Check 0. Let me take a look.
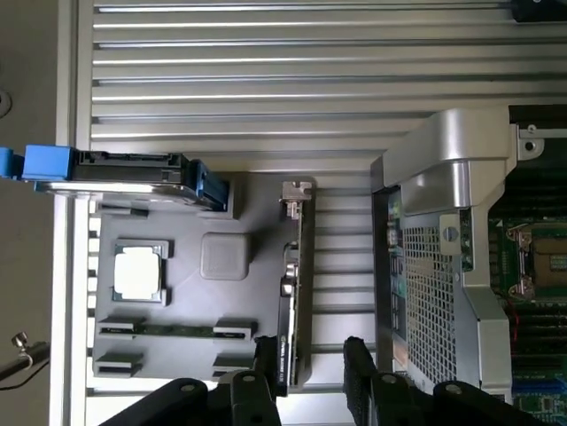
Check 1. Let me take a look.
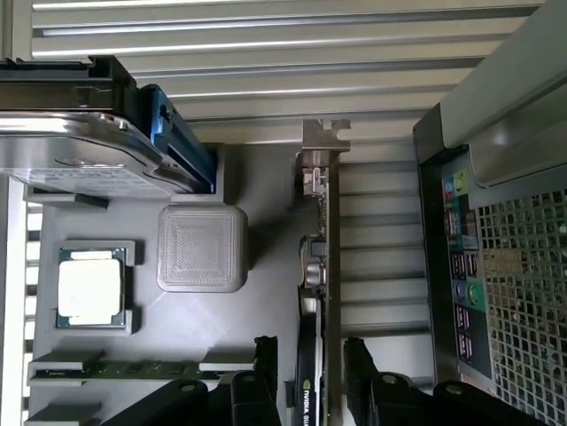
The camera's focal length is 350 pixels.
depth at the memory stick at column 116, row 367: 0.233 meters.
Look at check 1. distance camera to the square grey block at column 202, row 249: 0.112 meters.
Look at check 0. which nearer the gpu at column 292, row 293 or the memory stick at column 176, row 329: The gpu.
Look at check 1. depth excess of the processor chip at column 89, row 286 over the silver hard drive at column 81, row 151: 0.104 meters.
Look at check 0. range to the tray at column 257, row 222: 0.356 meters.
